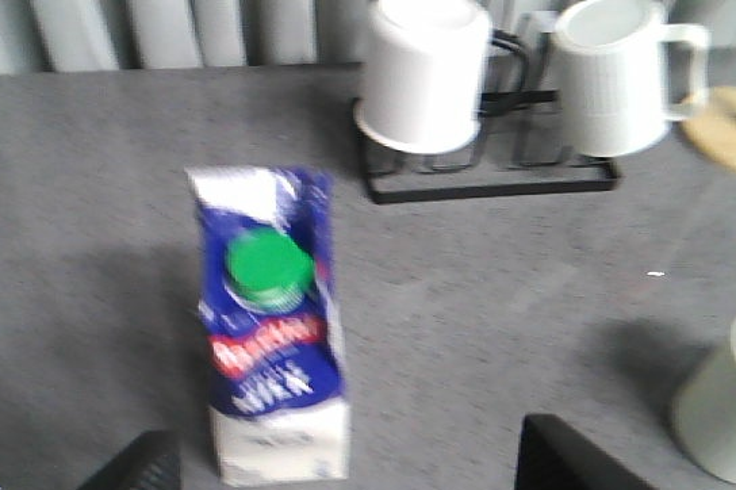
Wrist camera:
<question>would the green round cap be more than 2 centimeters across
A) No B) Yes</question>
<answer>B)</answer>
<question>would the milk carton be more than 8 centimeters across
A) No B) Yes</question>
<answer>A)</answer>
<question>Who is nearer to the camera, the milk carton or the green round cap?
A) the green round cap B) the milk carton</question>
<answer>A)</answer>
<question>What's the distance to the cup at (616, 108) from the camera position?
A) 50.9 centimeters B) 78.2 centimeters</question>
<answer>A)</answer>
